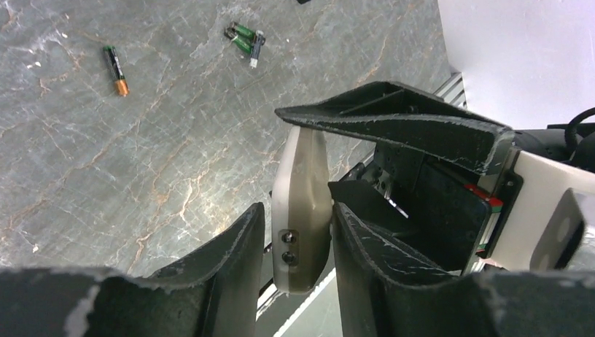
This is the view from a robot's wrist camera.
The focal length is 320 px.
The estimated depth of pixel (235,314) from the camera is 8.0 cm.
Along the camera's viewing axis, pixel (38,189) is 26.2 cm out.
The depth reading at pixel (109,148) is 29.0 cm.
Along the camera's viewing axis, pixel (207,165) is 35.3 cm out.
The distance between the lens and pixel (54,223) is 27.1 cm.
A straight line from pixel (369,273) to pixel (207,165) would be 30.8 cm long.
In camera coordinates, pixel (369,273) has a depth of 6.9 cm.
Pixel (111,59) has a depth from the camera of 27.7 cm.
